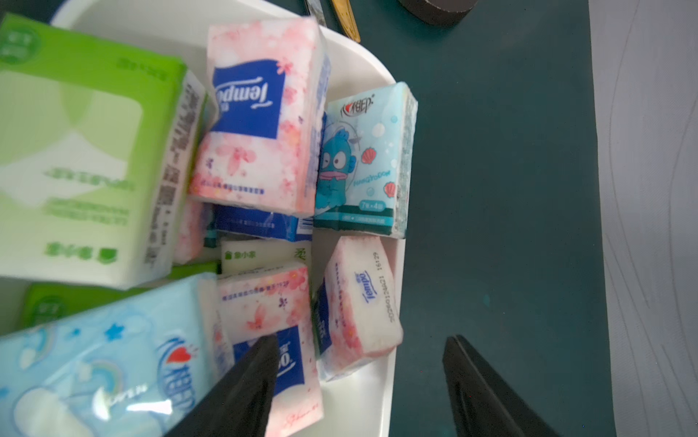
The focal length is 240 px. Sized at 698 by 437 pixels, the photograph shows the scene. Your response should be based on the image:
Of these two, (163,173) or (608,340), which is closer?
(163,173)

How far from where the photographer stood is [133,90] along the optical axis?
0.084m

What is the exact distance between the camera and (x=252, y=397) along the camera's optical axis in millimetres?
76

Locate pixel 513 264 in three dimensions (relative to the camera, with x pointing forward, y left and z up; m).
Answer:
(0.274, -0.178, -0.052)

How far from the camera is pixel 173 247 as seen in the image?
0.340 feet

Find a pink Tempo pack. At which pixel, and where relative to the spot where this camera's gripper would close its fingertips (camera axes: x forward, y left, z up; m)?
[260,124], offset (0.004, 0.043, 0.085)

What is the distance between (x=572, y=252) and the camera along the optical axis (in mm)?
316

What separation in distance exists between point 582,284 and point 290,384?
382 millimetres

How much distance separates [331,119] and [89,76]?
10.3 cm

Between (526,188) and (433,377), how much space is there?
22.7 centimetres

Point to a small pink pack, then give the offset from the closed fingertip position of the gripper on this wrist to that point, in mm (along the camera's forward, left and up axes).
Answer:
(358, 303), offset (24, 3, 11)

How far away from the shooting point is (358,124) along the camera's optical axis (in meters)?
0.137

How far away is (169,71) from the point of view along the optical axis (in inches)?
3.50

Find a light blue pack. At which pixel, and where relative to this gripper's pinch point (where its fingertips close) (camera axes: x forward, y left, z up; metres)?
(95, 360), offset (-0.017, 0.087, 0.008)

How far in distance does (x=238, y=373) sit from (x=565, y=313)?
376mm

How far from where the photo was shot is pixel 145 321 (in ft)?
0.268

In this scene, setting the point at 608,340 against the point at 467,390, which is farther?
the point at 608,340

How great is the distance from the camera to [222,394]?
64 millimetres

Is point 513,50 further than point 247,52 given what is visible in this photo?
Yes

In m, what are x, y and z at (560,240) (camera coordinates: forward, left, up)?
(0.309, -0.261, -0.031)

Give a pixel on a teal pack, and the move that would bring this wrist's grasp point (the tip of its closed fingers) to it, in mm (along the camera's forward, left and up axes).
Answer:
(363, 159), offset (38, 0, 79)
